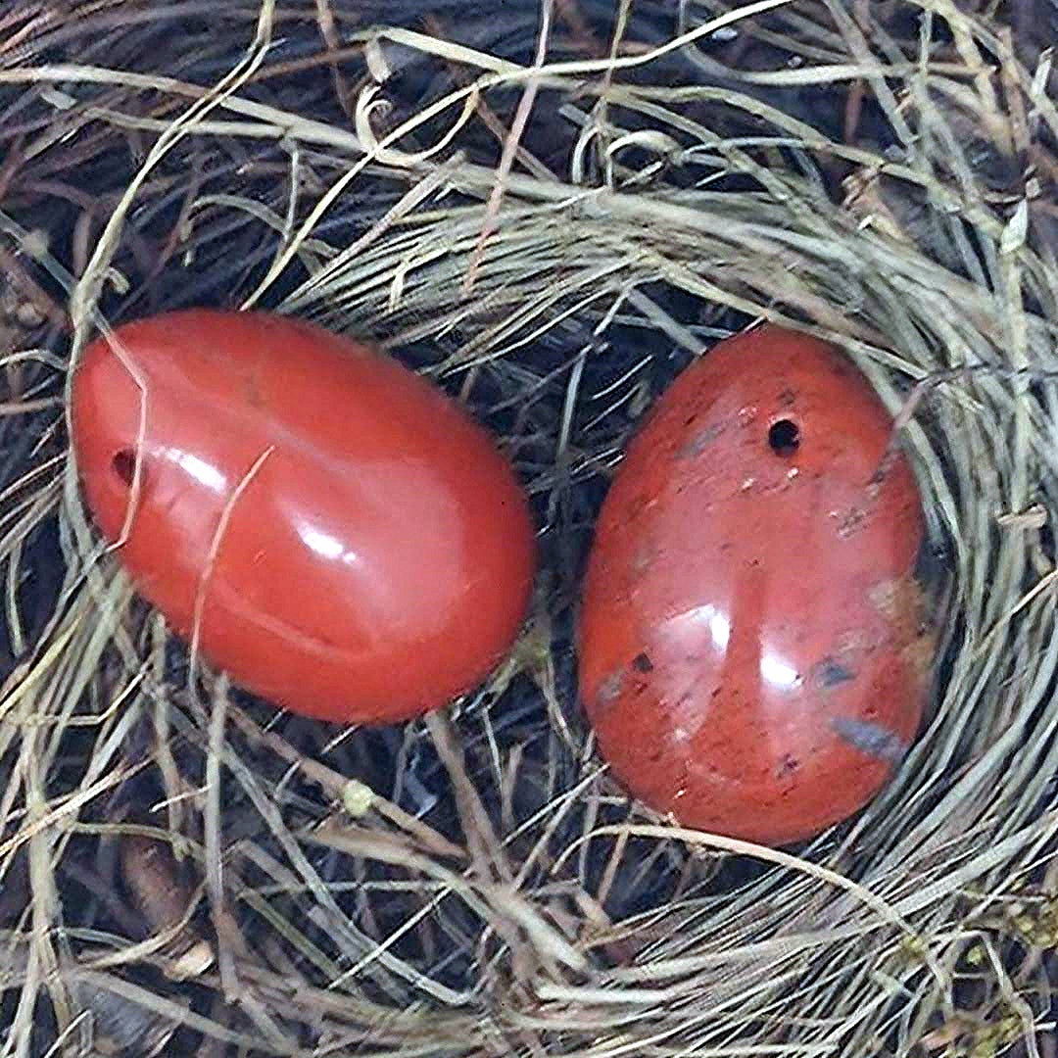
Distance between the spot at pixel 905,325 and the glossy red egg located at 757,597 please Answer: around 3.1 cm
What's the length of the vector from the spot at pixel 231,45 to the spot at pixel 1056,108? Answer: around 7.2 cm
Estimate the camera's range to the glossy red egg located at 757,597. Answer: around 24.1 cm
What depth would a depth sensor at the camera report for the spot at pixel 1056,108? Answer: around 25.1 cm
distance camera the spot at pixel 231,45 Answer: around 26.0 cm
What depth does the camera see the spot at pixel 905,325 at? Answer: around 25.6 cm
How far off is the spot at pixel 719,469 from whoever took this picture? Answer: around 24.3 cm
